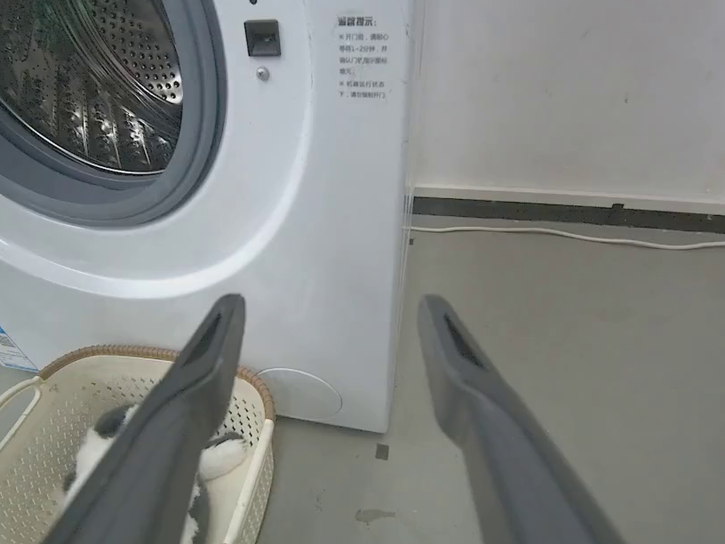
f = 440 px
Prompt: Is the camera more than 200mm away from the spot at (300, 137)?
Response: Yes.

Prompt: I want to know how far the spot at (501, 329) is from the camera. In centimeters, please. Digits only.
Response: 72.6

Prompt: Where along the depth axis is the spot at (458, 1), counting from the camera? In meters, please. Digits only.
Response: 0.692

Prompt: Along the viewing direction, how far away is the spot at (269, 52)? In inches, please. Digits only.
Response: 11.2

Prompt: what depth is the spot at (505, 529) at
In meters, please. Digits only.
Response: 0.064

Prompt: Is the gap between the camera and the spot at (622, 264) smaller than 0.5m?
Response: No.

